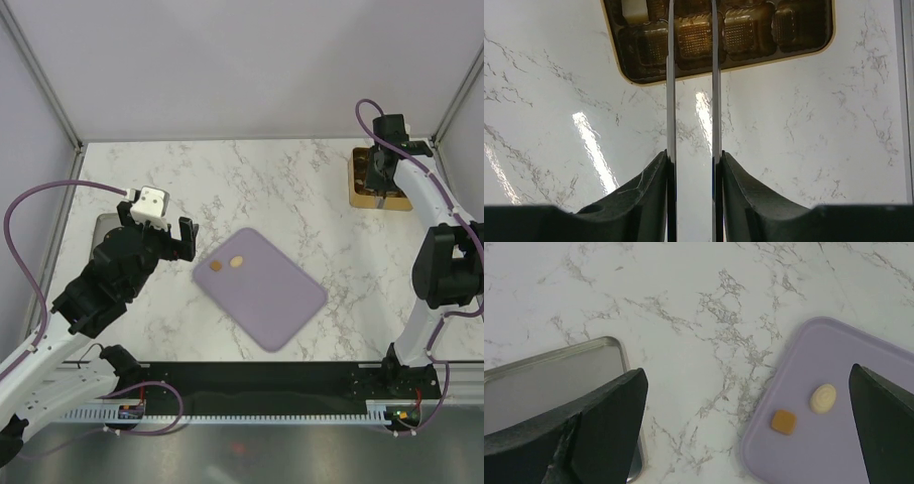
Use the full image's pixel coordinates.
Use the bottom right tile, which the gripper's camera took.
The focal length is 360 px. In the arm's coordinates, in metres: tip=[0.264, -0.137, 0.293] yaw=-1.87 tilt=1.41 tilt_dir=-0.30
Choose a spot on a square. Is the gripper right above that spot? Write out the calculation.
Square: at (784, 422)
Going straight down, the gripper lands at: (749, 480)
Gap right in the picture ≈ 0.040 m
Gap up in the picture ≈ 0.060 m
Picture right, in the arm's axes = (cos(yaw), sin(yaw)) = (cos(-1.87), sin(-1.87)) = (-0.295, -0.956)
Picture up, in the arm's axes = (-sin(yaw), cos(yaw)) = (0.956, -0.295)
Move = gap right * picture right + gap up * picture up = 0.040 * (-0.295, -0.956) + 0.060 * (0.956, -0.295) = (0.046, -0.056) m
Target = tip + move = (0.264, -0.137) + (0.046, -0.056) = (0.310, -0.193) m
Distance to move = sqrt(0.046^2 + (-0.056)^2) = 0.072 m
Lined up (within 0.02 m)? 0.072 >= 0.02, so no
